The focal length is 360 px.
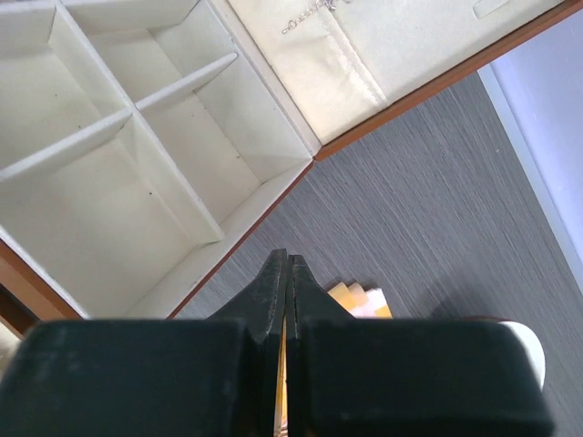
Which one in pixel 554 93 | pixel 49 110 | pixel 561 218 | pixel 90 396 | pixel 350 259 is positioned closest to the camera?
pixel 90 396

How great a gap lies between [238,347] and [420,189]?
13.05 inches

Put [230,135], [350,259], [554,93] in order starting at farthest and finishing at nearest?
[554,93]
[350,259]
[230,135]

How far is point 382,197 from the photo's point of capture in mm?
328

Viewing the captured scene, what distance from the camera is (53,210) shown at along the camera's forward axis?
0.568ft

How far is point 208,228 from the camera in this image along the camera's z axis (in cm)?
20.2

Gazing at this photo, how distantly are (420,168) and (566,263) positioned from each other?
0.244 metres

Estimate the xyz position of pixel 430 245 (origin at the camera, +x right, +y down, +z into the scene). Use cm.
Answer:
(13.6, 2.7, 35.2)

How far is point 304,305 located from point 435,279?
30.7cm

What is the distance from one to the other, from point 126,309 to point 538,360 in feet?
1.176

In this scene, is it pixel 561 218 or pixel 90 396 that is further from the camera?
pixel 561 218

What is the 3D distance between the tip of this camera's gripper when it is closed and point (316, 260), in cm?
16.6

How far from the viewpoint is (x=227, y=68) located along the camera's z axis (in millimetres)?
222

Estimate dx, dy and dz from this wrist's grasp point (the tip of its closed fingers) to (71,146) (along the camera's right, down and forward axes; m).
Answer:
(-0.095, -0.050, 0.007)

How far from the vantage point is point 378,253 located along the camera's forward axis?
0.333m

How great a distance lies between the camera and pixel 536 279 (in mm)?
407

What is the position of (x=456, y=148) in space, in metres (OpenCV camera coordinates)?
(0.163, -0.069, 0.352)

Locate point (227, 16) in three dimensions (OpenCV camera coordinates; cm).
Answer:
(-3.8, -11.6, 20.5)

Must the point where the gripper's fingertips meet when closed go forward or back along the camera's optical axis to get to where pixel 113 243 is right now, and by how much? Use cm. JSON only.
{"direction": "forward", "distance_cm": 4.7}

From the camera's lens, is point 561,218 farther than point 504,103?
Yes

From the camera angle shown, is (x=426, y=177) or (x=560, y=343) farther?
(x=560, y=343)

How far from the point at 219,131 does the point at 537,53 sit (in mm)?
314

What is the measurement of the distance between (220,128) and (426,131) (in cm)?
19.6

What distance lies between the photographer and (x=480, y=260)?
1.232ft

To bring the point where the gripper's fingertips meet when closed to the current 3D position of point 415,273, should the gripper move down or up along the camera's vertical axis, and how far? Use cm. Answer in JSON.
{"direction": "down", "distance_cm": 3.6}

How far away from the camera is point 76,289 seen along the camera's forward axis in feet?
0.579

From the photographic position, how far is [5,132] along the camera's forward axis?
0.571ft
